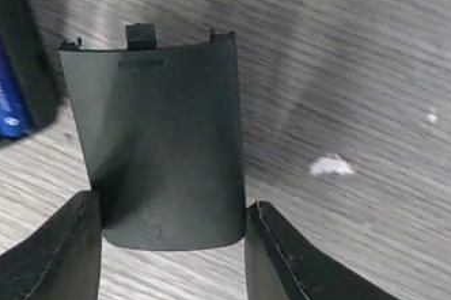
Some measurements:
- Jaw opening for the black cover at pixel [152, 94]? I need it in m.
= 0.038
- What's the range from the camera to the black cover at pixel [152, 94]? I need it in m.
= 0.131
